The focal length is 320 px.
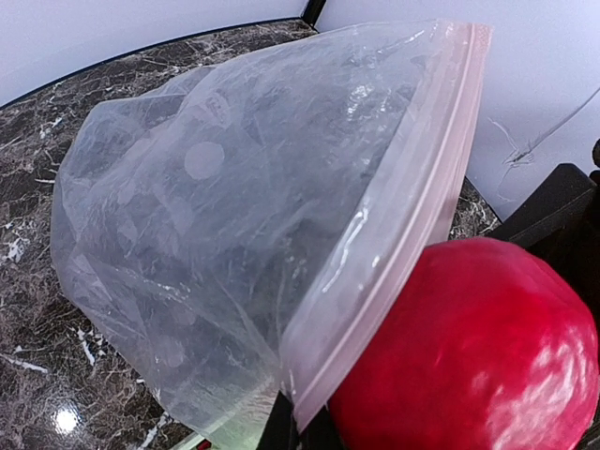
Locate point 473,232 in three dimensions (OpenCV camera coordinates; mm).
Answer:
(334, 12, 527)

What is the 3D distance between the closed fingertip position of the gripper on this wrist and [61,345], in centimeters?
29.6

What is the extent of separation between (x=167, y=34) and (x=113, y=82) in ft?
0.547

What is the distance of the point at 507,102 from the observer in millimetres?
509

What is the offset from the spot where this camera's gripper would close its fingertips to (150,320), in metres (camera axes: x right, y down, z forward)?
(-0.097, 0.008, 0.103)

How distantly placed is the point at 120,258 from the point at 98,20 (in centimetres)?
43.2

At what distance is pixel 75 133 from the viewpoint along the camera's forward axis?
0.358m

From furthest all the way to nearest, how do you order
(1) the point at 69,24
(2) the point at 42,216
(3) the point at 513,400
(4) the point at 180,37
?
(4) the point at 180,37
(1) the point at 69,24
(2) the point at 42,216
(3) the point at 513,400

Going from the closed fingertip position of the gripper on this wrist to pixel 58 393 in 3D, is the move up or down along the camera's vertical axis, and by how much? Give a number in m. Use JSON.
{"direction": "down", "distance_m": 0.113}

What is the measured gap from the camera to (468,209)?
0.550 m

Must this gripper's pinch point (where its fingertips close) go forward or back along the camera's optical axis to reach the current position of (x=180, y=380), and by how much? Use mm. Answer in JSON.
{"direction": "forward", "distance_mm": 95}

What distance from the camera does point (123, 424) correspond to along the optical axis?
0.244 m

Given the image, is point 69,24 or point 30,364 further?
point 69,24

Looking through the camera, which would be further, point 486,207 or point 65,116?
point 486,207

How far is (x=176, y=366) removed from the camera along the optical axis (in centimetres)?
18.9

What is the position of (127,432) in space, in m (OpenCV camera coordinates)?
(-0.162, 0.202, 0.242)

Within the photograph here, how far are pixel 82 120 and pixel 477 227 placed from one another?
683 millimetres

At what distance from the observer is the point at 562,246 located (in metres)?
0.094

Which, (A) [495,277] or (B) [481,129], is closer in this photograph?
(A) [495,277]

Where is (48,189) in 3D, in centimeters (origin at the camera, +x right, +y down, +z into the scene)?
(-29.8, -4.5, 31.4)

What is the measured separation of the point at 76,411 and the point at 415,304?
13.26 inches

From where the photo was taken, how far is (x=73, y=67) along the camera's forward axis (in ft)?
1.339

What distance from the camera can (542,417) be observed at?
0.143 feet

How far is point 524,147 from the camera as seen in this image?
0.527 m

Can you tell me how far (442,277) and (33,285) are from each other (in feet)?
1.234

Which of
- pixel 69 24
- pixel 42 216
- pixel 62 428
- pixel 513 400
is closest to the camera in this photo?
pixel 513 400

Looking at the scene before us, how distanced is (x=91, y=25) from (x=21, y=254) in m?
0.363
